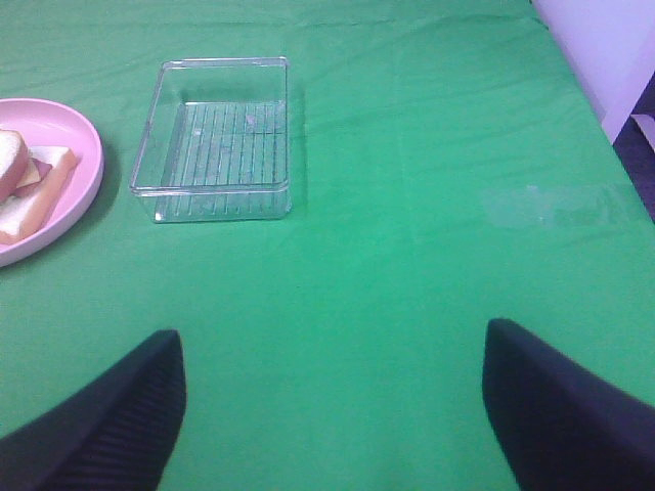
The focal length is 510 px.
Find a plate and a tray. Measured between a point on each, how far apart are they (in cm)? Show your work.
Plate: pixel (77, 153), depth ≈ 50.6 cm
Tray: pixel (217, 138), depth ≈ 53.3 cm
Gap in the image plane ≈ 13.2 cm
Depth gap = 53.3 - 50.6 = 2.7 cm
Distance = sqrt(gap in the image plane^2 + depth gap^2) = sqrt(13.2^2 + 2.7^2) = 13.5 cm
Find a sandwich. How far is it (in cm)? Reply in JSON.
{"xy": [26, 188], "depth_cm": 44.5}
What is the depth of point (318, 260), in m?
0.435
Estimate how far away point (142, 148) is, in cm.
45.7
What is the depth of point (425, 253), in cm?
44.0
